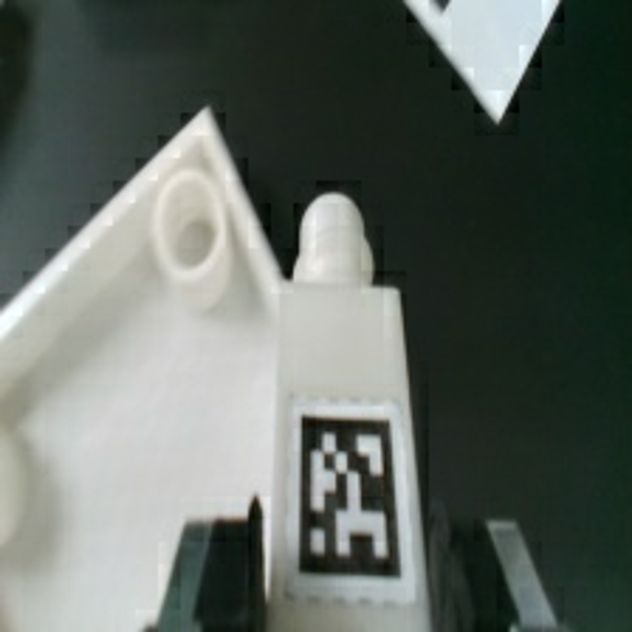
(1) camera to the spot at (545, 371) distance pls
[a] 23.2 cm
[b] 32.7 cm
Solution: a
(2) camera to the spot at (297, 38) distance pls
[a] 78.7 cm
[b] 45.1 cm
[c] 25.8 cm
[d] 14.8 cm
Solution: c
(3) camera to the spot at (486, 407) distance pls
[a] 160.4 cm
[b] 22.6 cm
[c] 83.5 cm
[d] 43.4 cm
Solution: b
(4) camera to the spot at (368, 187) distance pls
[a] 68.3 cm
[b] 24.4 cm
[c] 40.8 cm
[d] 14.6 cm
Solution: b
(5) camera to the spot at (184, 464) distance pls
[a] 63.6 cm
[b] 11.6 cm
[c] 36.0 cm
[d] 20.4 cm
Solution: d
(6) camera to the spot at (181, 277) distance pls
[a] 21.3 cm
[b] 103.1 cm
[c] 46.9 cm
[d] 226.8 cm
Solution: a
